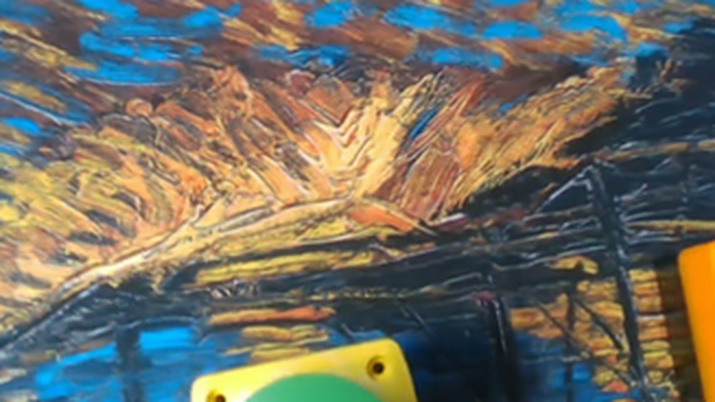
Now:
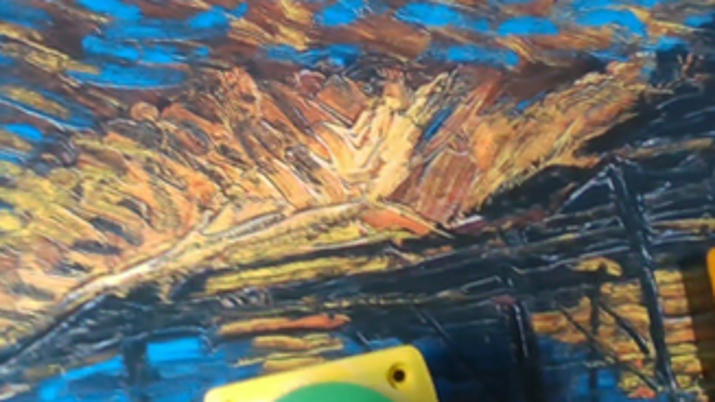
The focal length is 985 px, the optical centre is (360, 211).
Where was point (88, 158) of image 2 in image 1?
[84, 152]
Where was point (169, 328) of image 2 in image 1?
[161, 318]
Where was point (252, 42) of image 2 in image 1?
[244, 42]
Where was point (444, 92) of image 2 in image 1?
[430, 93]
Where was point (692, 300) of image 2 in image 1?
[665, 298]
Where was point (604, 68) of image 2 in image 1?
[585, 73]
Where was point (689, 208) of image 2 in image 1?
[665, 210]
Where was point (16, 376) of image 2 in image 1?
[13, 361]
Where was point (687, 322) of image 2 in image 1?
[660, 319]
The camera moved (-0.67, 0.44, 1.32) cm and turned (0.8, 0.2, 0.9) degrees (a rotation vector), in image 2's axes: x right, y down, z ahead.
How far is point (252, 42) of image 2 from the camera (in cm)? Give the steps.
Same point in image 1: (244, 42)
Lens distortion: small
Without the rotation = (244, 42) rotated by (-0.8, -0.2, -0.9) degrees = (238, 58)
Disparity in y = 58 - 42 = 16 px
Pixels from centre = 58 - 211 = -153 px
Depth = (focal length * move down - pixels from centre * move ahead) / disparity = (985 * 0.44 - (-153) * 1.32) / 16 = (433.4 - (-201.96)) / 16 = 635.36 / 16 = 39.7 cm
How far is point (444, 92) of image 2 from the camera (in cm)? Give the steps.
Same point in image 1: (430, 93)
Lens distortion: small
Without the rotation = (430, 93) rotated by (-0.8, -0.2, -0.9) degrees = (425, 106)
Disparity in x = 425 - 444 = -19 px
Pixels from centre = 425 - 360 = 65 px
Depth = (focal length * move right - pixels from centre * move ahead) / disparity = (985 * (-0.67) - 65 * 1.32) / (-19) = (-659.95 - 85.8) / (-19) = -745.75 / (-19) = 39.2 cm
